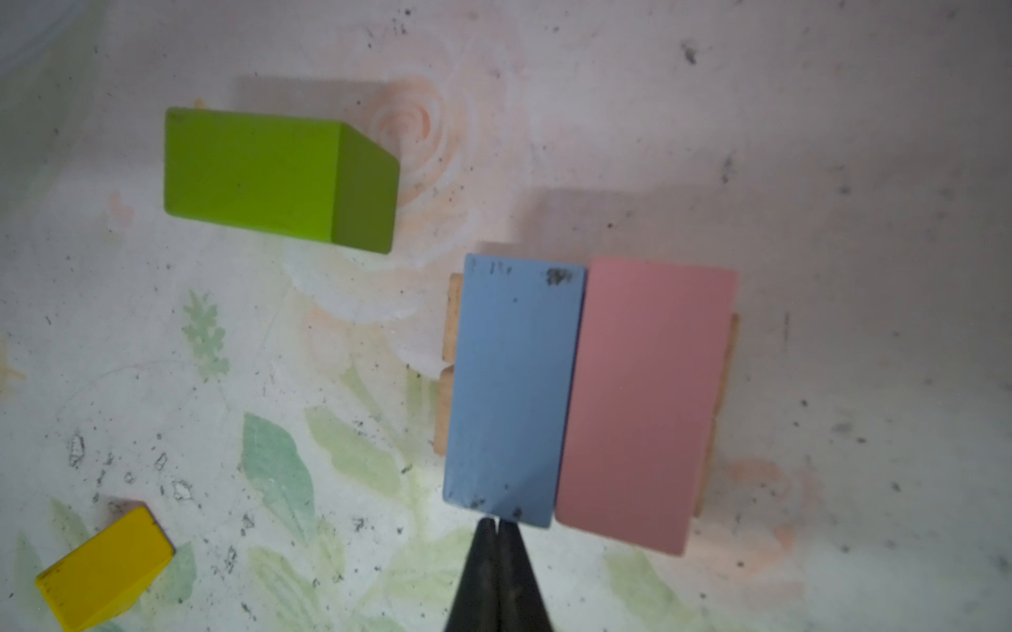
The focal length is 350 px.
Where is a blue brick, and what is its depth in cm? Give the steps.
Pixel: (522, 301)
Edge pixels: (493, 514), (526, 260)
Size in the image = sqrt((526 - 493)^2 + (514 - 260)^2) = 256 px
Physical size ≈ 5.9 cm
Distance from the camera = focal length * physical size / size in the image = 350 * 5.9 / 256 = 8.1 cm
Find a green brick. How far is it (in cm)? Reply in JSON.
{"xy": [290, 176], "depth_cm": 9.4}
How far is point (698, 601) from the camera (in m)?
0.107
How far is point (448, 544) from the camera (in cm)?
12.7
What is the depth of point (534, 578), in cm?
7.2
